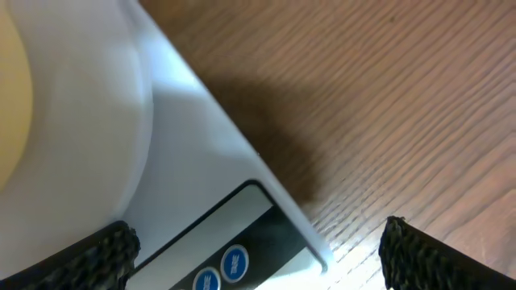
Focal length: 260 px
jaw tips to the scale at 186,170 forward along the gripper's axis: 1.4 centimeters
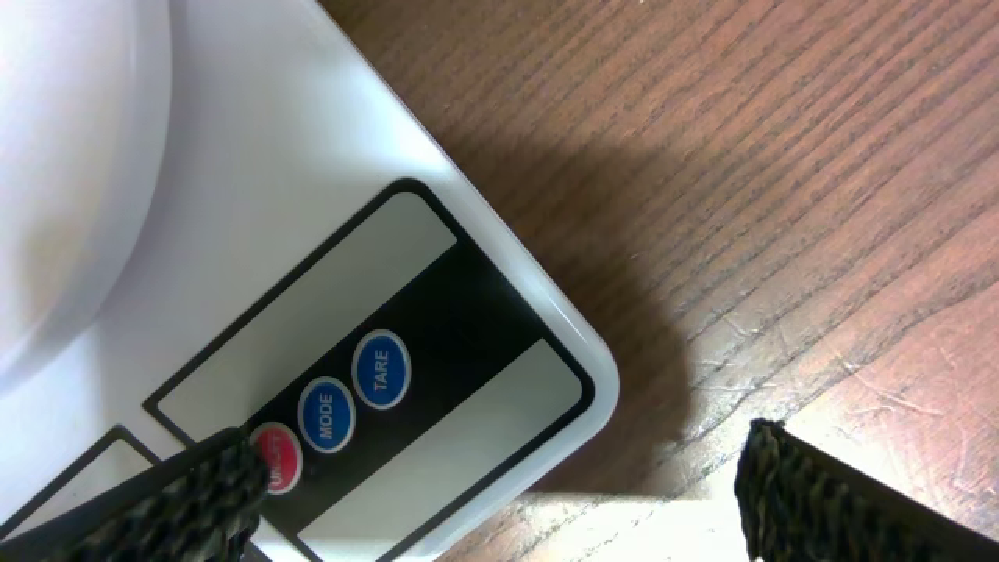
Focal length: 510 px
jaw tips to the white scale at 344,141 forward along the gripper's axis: 1.8 centimeters
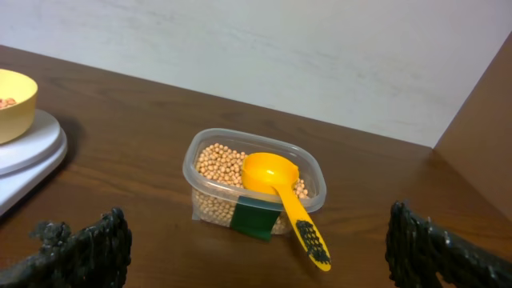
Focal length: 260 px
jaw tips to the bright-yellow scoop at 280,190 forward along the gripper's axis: 15.1 centimeters
